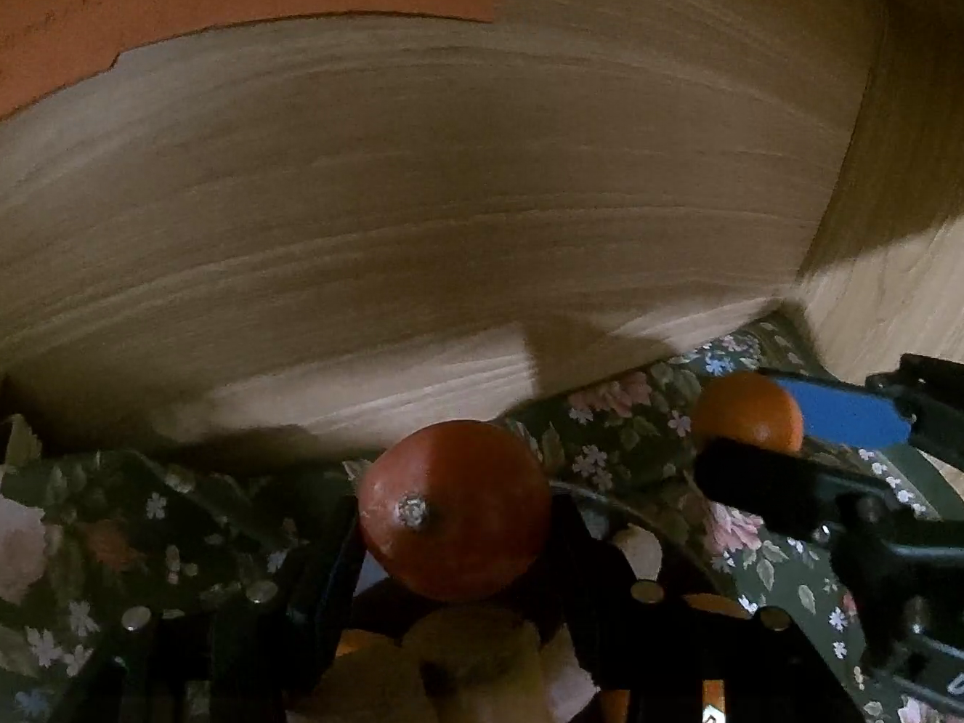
Is the breadth of the reddish fruit at (455, 506) smaller than 0.1 meters? Write 1 for yes and 0 for no. 1
Distance of the reddish fruit at (455, 506) from the lens? Tell me briefly. The camera sees the reddish fruit at (455, 506) at a depth of 0.10 meters.
